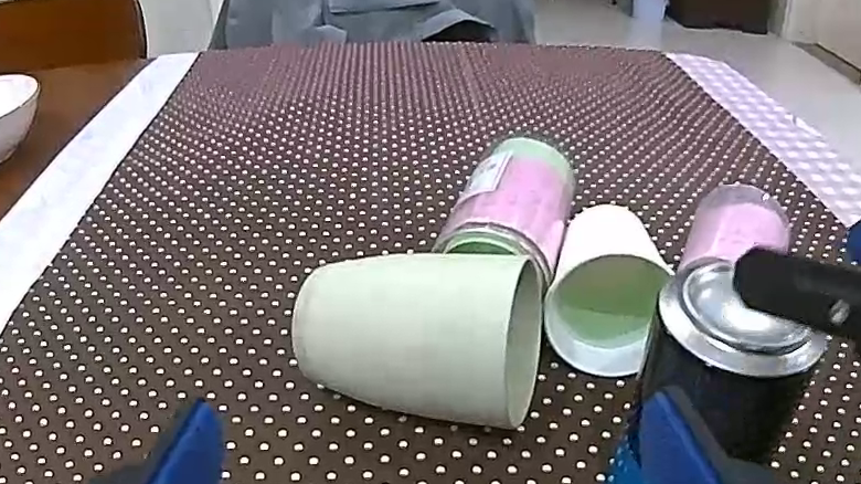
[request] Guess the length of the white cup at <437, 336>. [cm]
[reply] 12.4 centimeters
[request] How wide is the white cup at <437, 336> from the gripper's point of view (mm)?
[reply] 71 millimeters
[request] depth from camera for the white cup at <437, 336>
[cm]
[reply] 27.9 centimeters
